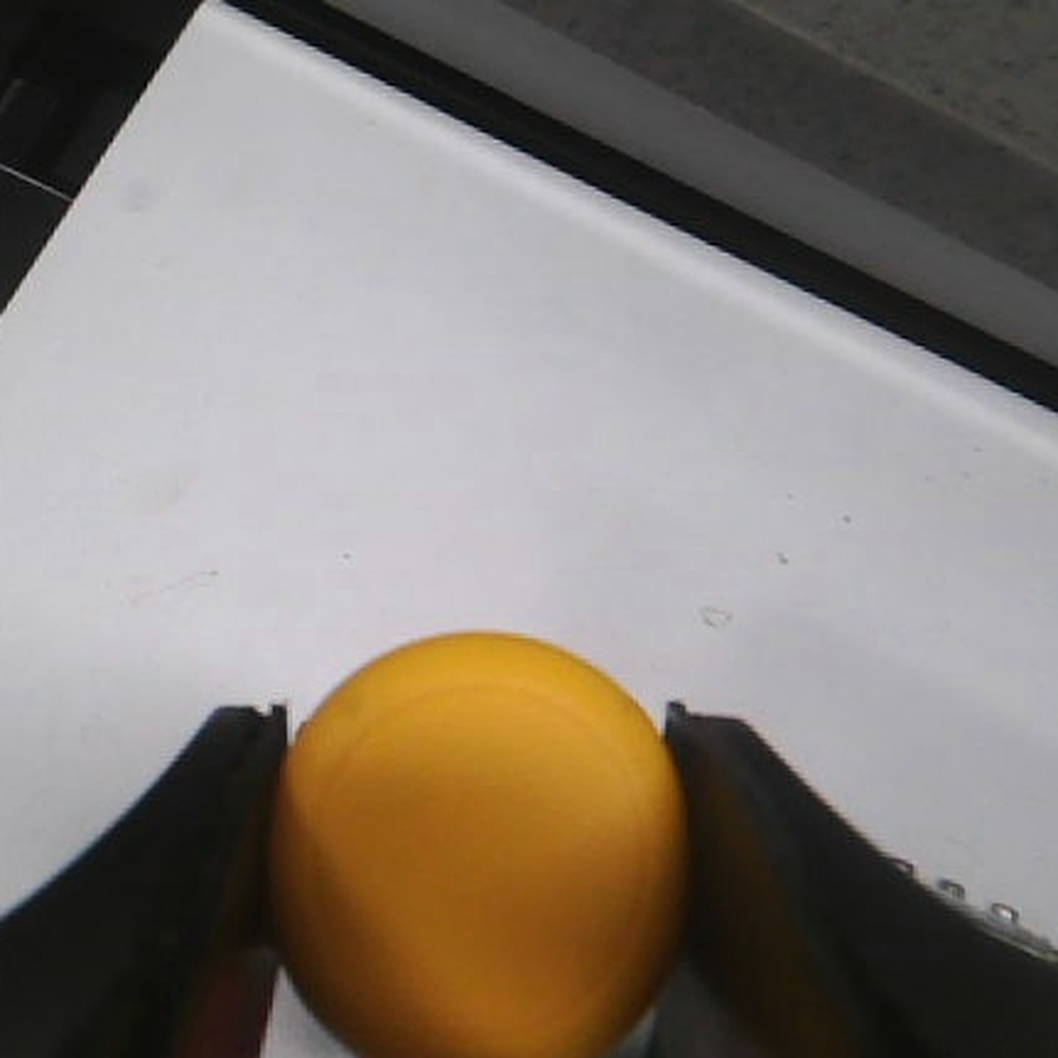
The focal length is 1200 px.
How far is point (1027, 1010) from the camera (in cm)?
7.1
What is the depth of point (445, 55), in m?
0.384
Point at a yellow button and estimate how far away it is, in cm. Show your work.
Pixel: (482, 816)
Opposite edges: (271, 861), (686, 861)
Apparent span = 686 - 271 = 415 px
True span ≈ 3.7 cm
Depth = focal length · true span / apparent span = 1200 · 3.7 / 415 = 10.7 cm
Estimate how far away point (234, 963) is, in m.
0.094
